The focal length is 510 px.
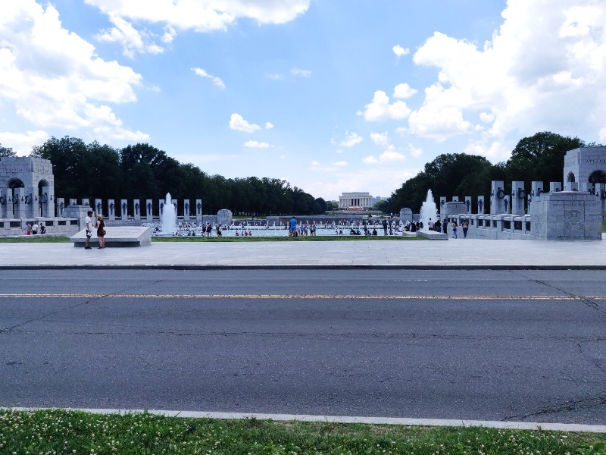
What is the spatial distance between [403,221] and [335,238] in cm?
3948

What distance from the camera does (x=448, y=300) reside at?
10363mm

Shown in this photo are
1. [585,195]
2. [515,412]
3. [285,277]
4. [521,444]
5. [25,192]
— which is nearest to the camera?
[521,444]

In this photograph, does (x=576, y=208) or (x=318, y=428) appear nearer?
(x=318, y=428)

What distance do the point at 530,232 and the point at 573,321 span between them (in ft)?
77.4

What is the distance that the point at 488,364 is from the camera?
244 inches

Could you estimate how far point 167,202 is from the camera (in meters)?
73.6

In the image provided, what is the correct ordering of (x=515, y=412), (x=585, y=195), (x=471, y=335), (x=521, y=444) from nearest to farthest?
(x=521, y=444) < (x=515, y=412) < (x=471, y=335) < (x=585, y=195)

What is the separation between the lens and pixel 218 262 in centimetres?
1856

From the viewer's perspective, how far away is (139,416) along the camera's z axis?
4522 mm

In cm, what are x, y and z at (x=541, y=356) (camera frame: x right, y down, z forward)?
(304, 165, 649)

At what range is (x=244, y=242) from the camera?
100 feet

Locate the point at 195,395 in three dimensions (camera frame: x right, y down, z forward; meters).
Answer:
(-1.11, 1.74, 5.35)

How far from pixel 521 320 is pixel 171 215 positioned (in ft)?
204

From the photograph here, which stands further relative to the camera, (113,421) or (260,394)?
(260,394)

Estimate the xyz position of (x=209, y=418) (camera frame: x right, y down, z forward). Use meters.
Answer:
(-0.82, 1.67, 4.50)

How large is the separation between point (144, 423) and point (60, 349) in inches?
134

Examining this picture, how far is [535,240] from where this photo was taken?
92.4 feet

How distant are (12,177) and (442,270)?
203ft

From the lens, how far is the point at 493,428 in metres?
4.21

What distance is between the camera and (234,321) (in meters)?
8.71

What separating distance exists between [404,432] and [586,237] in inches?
1084
